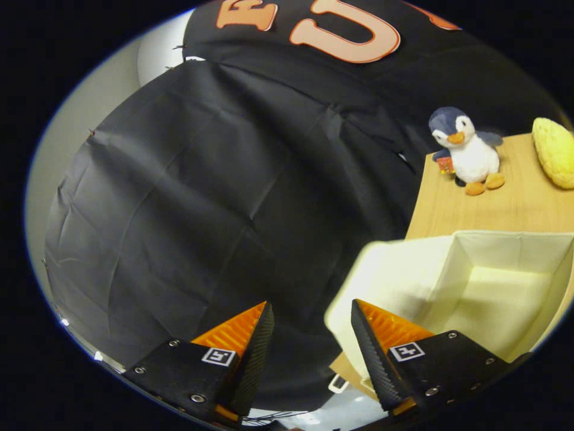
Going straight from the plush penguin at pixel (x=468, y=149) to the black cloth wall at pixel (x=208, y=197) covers 0.758 m.
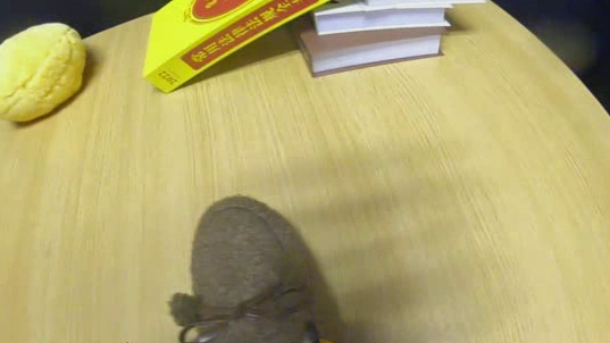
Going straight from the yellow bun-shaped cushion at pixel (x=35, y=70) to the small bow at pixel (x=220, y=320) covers 0.424 m.
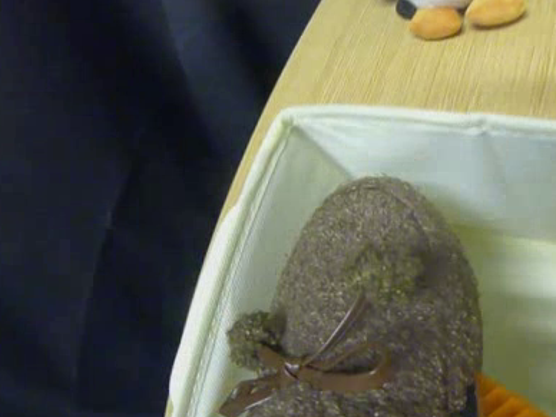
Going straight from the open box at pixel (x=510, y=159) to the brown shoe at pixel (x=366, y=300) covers 0.093 m.
